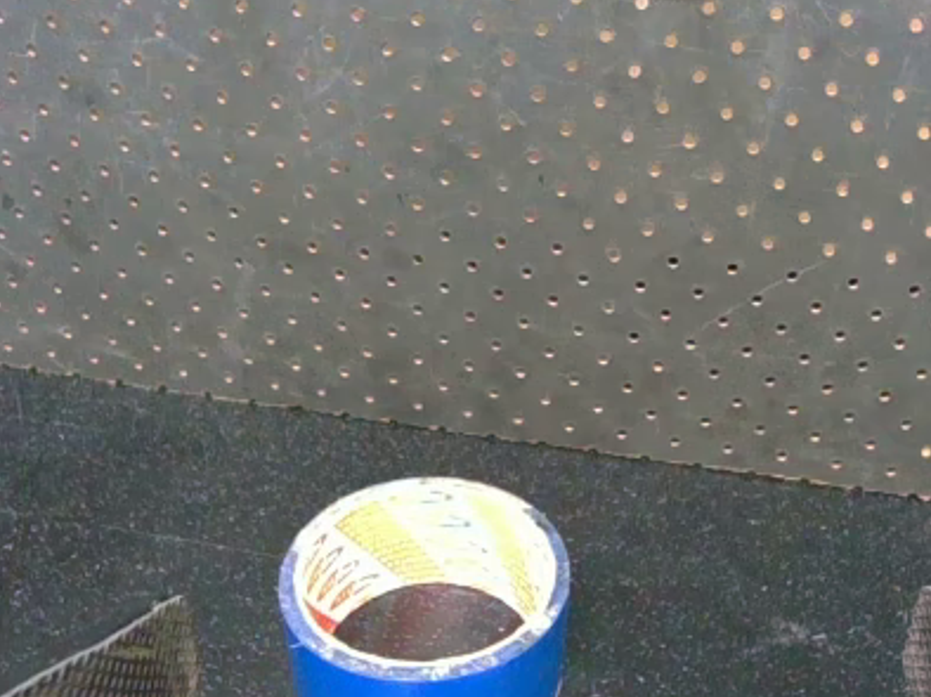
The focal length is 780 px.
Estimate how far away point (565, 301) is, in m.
0.368
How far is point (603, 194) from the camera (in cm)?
33.9
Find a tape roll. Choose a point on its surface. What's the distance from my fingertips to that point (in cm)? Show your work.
Where the fingertips would meet: at (556, 604), depth ~ 9.9 cm
Tape roll: at (424, 572), depth ~ 29.5 cm
Forward = object depth - fingertip depth = 29.5 - 9.9 = 19.6 cm
Right of the fingertips ~ -5.0 cm
Down from the fingertips ~ 4.8 cm
Straight-line distance = sqrt(forward**2 + right**2 + down**2) = sqrt(19.6**2 + (-5.0)**2 + 4.8**2) = 20.8 cm
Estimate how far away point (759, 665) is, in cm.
27.3
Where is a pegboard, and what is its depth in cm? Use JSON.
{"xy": [837, 218], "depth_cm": 32.2}
